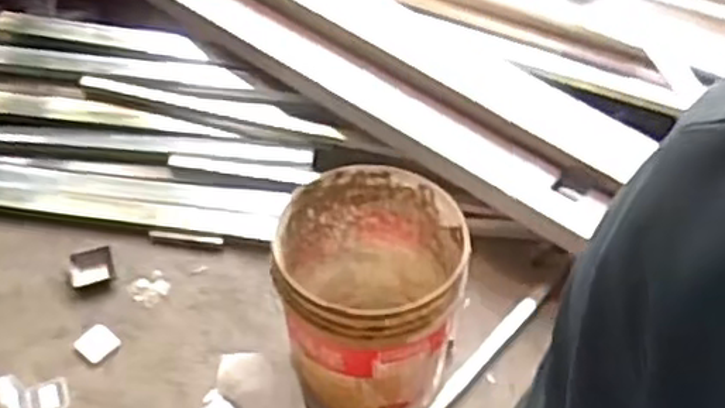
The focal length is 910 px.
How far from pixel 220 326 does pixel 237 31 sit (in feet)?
2.434

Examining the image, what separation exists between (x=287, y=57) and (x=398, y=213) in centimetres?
60.7

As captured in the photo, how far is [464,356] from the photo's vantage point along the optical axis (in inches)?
68.55

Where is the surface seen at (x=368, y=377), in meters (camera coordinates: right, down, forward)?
(0.009, 0.272, 1.441)

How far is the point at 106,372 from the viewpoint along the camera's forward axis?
5.597 feet

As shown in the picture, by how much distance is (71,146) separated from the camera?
2050 mm

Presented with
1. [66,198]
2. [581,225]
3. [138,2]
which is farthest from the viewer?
[138,2]

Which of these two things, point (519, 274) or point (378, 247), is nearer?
point (378, 247)

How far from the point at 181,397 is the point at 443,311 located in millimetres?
587

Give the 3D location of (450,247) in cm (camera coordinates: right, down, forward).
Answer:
(14.5, 7.2, 151.8)

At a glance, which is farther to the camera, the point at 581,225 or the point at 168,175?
the point at 168,175

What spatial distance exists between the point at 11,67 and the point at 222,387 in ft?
3.307

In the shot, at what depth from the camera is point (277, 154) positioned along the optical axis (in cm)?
200.1

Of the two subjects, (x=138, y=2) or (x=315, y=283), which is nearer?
(x=315, y=283)

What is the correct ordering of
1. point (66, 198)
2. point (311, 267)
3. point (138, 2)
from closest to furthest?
point (311, 267) → point (66, 198) → point (138, 2)

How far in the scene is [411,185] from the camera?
60.08 inches

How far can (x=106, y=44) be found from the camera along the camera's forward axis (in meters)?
2.179

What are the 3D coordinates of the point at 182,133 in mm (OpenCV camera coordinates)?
(-408, -160, 2043)

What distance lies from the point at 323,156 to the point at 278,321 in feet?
1.284

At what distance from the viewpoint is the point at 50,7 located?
92.36 inches

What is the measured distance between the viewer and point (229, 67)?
2106 mm

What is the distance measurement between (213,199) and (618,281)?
5.827 ft

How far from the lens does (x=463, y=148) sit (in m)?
1.818
